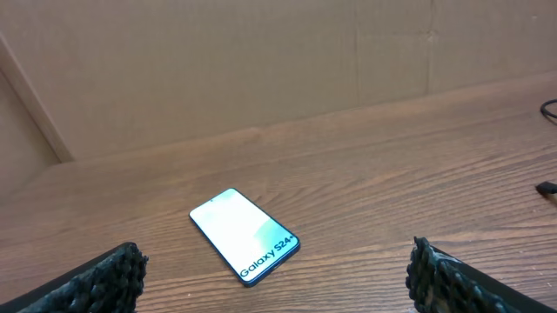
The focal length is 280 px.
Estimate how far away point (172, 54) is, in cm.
55.8
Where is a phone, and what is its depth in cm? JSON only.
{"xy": [254, 243], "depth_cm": 31.8}
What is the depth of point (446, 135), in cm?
44.8
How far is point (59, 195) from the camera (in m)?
0.537
